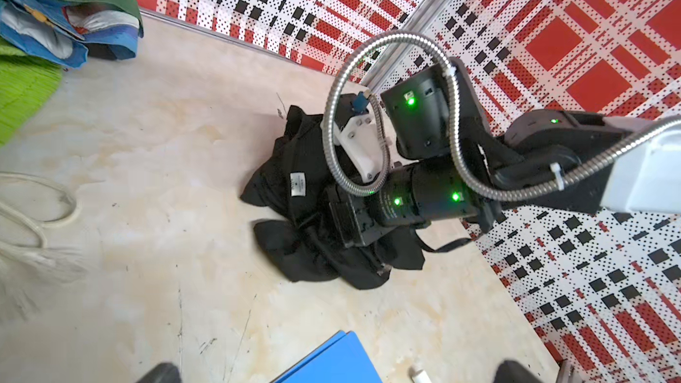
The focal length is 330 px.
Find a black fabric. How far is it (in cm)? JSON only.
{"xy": [303, 247], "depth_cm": 34.7}
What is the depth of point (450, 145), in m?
0.252
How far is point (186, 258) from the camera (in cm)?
28.6
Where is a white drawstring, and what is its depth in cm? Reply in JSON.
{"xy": [57, 263], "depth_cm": 22.7}
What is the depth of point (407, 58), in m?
0.828
